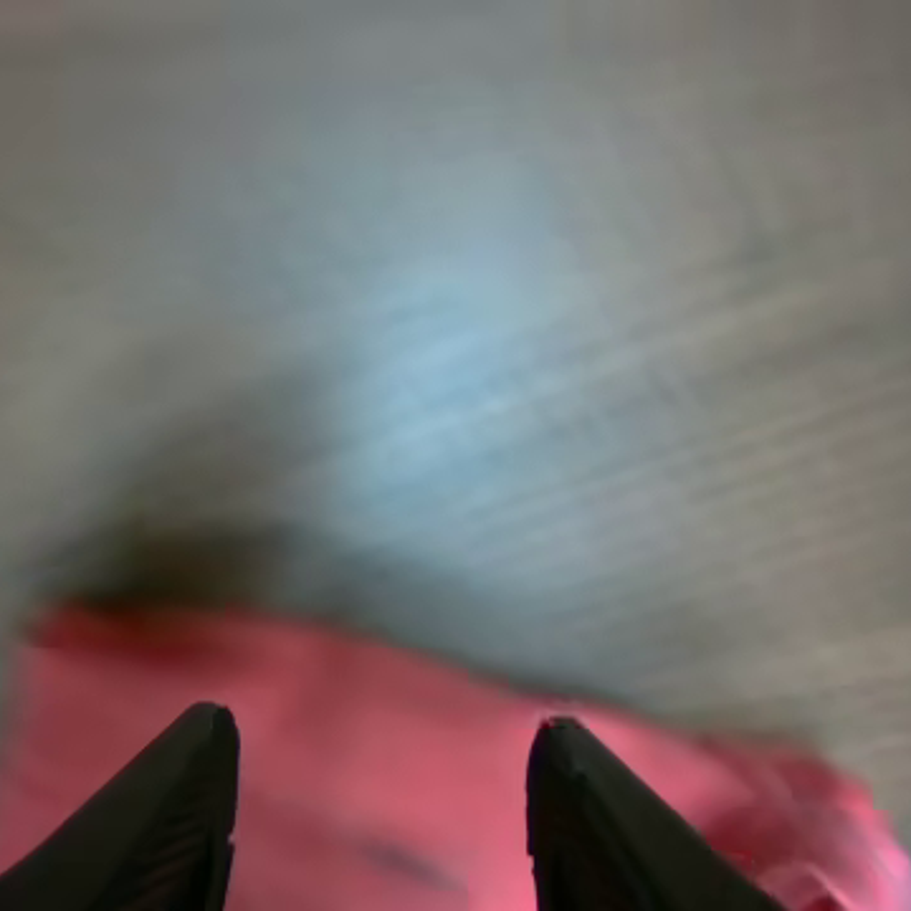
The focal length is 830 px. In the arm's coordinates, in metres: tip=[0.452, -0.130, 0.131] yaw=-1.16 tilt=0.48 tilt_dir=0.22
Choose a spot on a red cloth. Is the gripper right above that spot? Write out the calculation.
Red cloth: pixel (383, 742)
Where the gripper would land: (338, 583)
Offset right in the picture ≈ 0.014 m
Offset up in the picture ≈ -0.046 m
Picture right, in the arm's axes = (cos(yaw), sin(yaw)) = (cos(-1.16), sin(-1.16)) = (0.399, -0.917)
Picture up, in the arm's axes = (-sin(yaw), cos(yaw)) = (0.917, 0.399)
Move = offset right × picture right + offset up × picture up = 0.014 × (0.399, -0.917) + (-0.046) × (0.917, 0.399) = (-0.037, -0.031) m
New position = tip + move = (0.452, -0.130) + (-0.037, -0.031) = (0.415, -0.161) m
Distance to move = √((-0.037)² + (-0.031)²) = 0.048 m
Lined up (within 0.02 m)? 0.048 ≥ 0.02, so no
